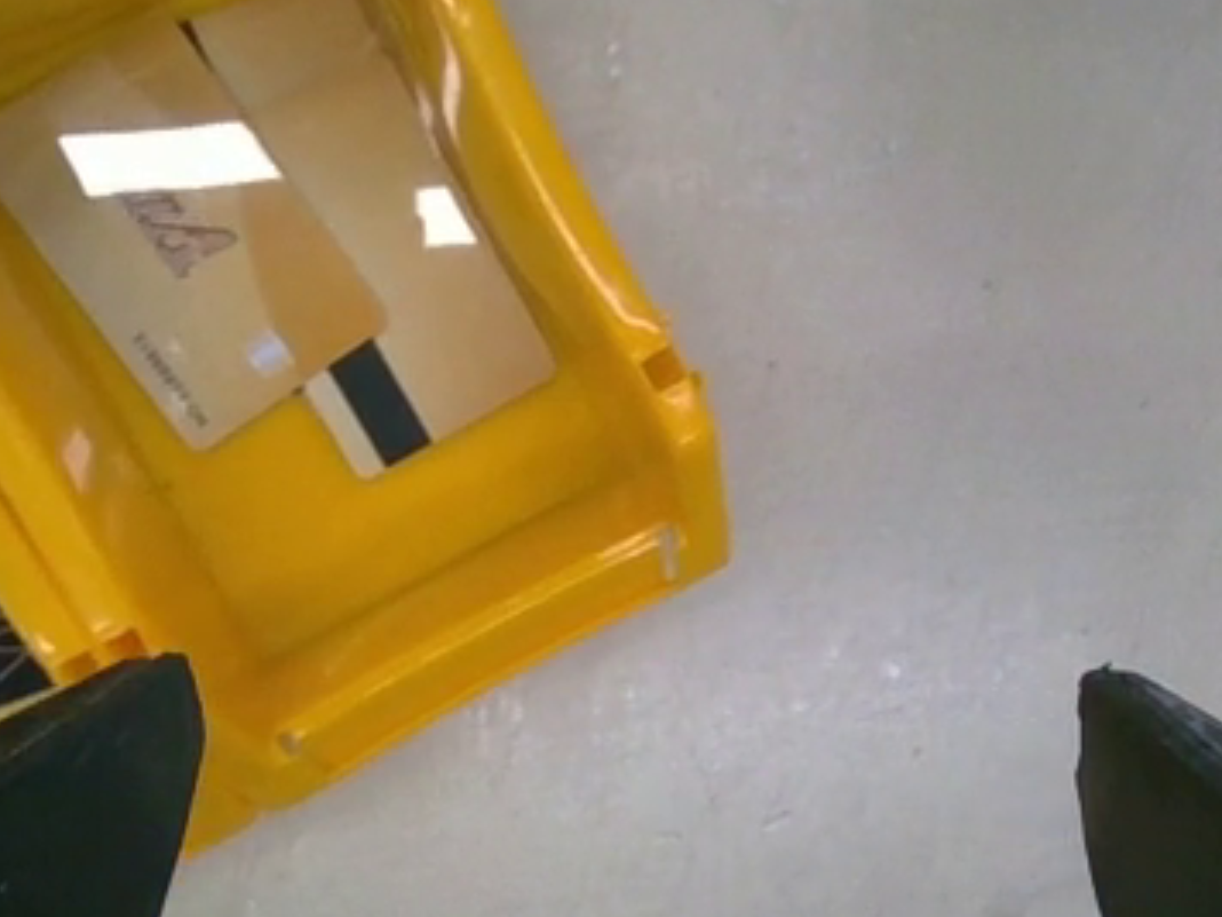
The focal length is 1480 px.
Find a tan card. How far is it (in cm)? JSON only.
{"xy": [197, 259], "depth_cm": 33.1}
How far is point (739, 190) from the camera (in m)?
0.365
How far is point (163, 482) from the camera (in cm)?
33.8
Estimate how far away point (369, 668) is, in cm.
31.8
